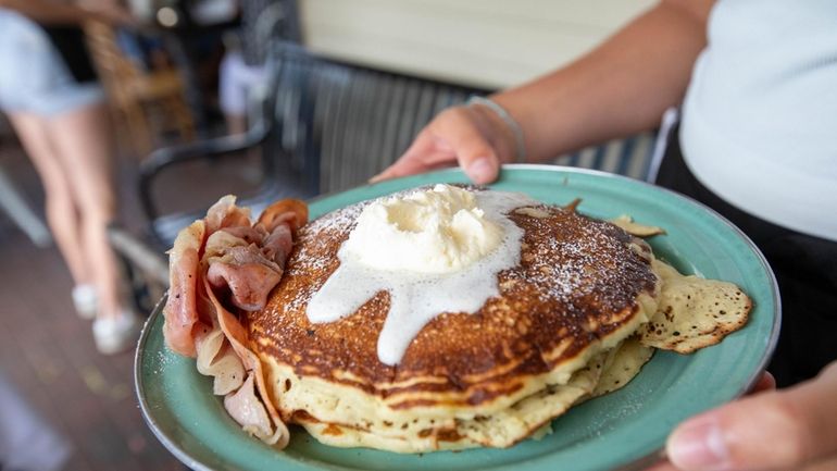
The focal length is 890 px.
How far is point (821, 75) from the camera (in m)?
0.397
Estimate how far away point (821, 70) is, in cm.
39.7
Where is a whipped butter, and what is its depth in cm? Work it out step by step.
Pixel: (422, 259)
Edges: (309, 318), (533, 200)
Size in the image = sqrt((533 - 309)^2 + (318 - 200)^2) = 253 px
Physical size ≈ 11.1 cm
Depth = focal length * physical size / size in the image = 890 * 11.1 / 253 = 39.0 cm
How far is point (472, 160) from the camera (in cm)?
49.9
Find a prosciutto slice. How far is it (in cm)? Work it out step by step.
Pixel: (241, 287)
Edges: (230, 196), (230, 413)
Size in the image = 413 - 196 = 217 px
Physical size ≈ 9.8 cm
Depth = focal length * physical size / size in the image = 890 * 9.8 / 217 = 40.2 cm
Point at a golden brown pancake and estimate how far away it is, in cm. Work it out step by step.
Pixel: (458, 347)
Edges: (269, 380), (657, 295)
Size in the image = sqrt((657 - 269)^2 + (380 - 295)^2) = 397 px
Physical size ≈ 16.5 cm
Depth = focal length * physical size / size in the image = 890 * 16.5 / 397 = 37.0 cm
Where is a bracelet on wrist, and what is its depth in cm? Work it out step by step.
Pixel: (508, 122)
Edges: (477, 95), (525, 160)
Size in the image = sqrt((525 - 477)^2 + (160 - 95)^2) = 81 px
Physical size ≈ 4.9 cm
Depth = focal length * physical size / size in the image = 890 * 4.9 / 81 = 53.8 cm
